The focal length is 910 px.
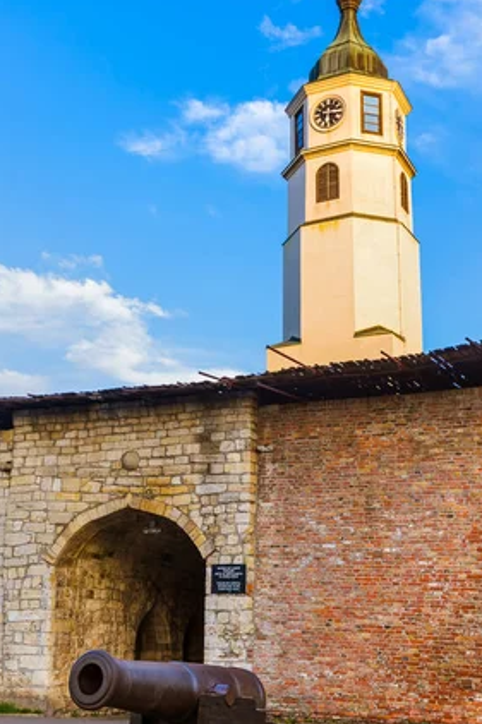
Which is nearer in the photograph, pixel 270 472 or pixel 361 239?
pixel 270 472

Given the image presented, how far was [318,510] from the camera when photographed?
12207mm

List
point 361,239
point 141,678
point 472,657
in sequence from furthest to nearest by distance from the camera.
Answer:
1. point 361,239
2. point 472,657
3. point 141,678

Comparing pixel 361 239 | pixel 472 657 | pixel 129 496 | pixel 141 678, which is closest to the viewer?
pixel 141 678

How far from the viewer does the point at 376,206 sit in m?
20.8

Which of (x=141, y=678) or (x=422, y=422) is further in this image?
(x=422, y=422)

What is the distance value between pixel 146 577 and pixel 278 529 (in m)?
4.07

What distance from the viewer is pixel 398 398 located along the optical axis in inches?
476

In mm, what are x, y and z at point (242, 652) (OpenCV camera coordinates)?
(24, 3865, 12039)

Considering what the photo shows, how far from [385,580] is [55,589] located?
4925 mm

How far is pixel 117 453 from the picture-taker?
528 inches

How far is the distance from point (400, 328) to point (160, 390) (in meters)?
9.31

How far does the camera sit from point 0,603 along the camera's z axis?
13.6 m

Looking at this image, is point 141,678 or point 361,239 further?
point 361,239

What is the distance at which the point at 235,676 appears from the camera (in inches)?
271

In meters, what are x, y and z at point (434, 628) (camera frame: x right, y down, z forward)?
(2.40, 3.30, 11.14)

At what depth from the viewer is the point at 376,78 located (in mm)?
21660

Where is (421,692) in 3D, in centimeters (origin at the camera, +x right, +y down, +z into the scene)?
(221, 405, 1104)

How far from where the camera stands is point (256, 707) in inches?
270

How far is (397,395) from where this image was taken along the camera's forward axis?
12121 millimetres

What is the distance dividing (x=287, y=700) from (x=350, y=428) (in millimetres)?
3650

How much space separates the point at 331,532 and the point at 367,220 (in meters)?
10.3

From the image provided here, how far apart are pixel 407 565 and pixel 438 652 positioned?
111 cm
